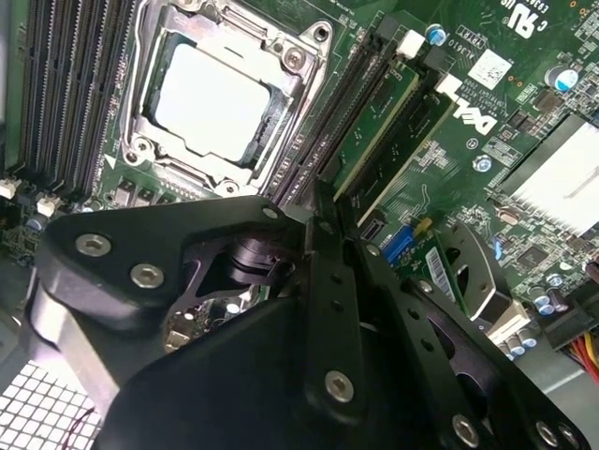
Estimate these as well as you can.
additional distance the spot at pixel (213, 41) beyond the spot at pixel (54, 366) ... 71 mm.
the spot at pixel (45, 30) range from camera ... 155 mm.
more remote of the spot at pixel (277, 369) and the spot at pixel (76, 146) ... The spot at pixel (76, 146).
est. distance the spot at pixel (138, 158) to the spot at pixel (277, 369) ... 152 mm.
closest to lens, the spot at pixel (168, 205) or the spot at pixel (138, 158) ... The spot at pixel (168, 205).
